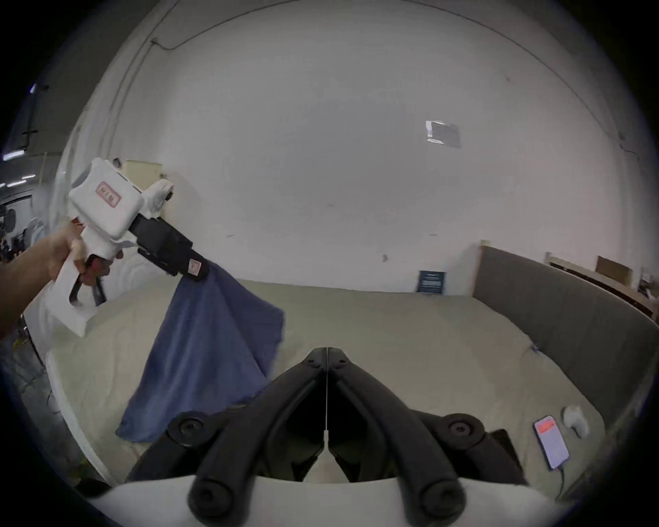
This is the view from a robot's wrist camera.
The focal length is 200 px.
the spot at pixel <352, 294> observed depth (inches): 38.7
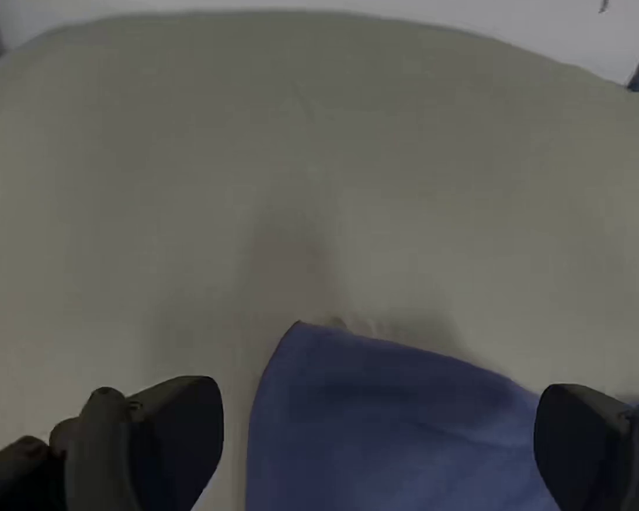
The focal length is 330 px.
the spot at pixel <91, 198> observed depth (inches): 8.3
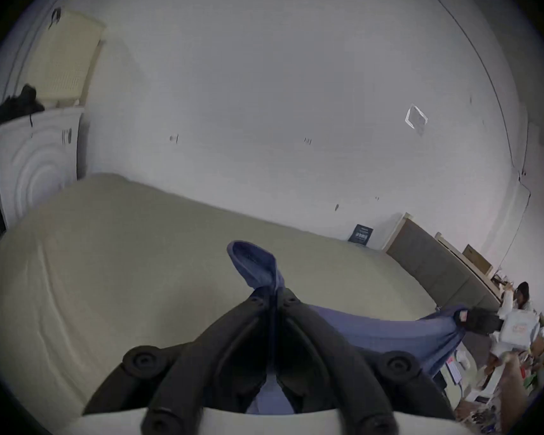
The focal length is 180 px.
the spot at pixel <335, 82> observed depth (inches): 28.1
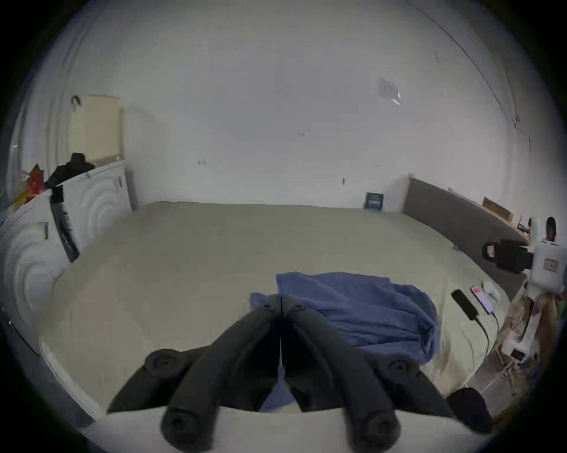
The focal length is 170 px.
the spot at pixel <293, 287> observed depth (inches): 16.7
